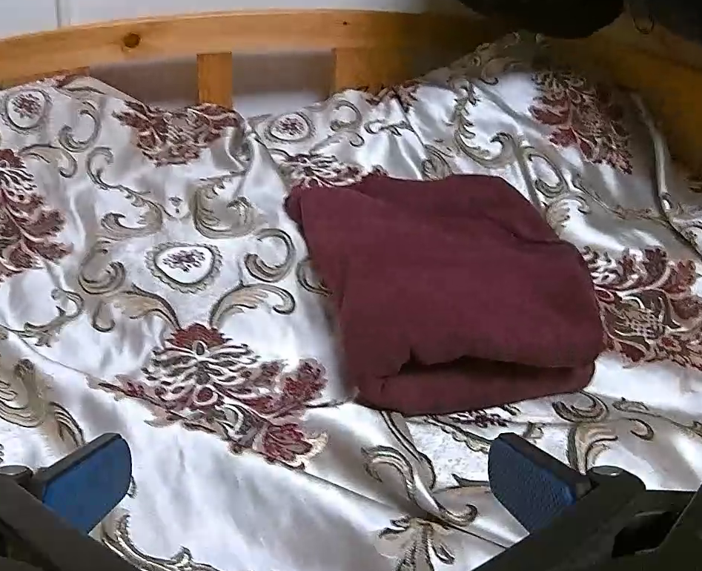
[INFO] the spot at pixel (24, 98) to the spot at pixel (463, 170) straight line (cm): 51.4
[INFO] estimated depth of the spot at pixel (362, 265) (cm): 37.9
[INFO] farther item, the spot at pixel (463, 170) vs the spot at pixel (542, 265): spot at pixel (463, 170)
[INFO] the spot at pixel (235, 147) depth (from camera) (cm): 62.1
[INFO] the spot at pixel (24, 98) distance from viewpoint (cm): 54.3
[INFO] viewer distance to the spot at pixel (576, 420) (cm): 33.1
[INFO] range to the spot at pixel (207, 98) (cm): 69.2
